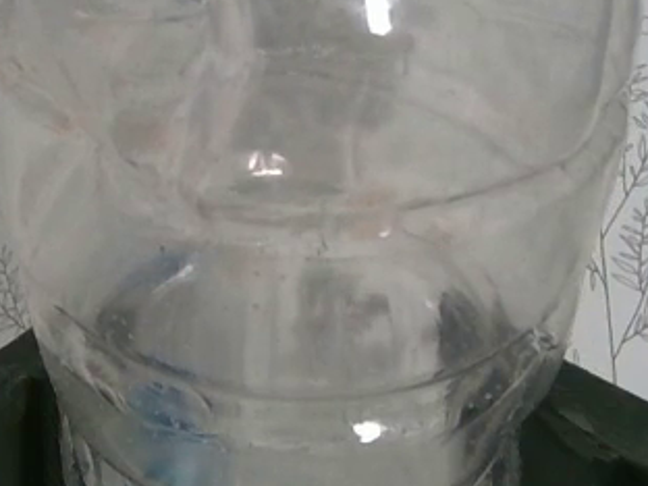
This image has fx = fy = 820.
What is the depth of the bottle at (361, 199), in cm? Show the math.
Physical size ≈ 24.0 cm
Opposite edges: (3, 199), (605, 199)
Size in the image = 605 − 3 = 602 px
Distance from the camera = focal length × physical size ÷ size in the image = 820 × 24.0 ÷ 602 = 32.7 cm
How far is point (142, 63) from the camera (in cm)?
33.0
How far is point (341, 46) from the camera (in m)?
0.324
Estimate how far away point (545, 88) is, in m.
0.314
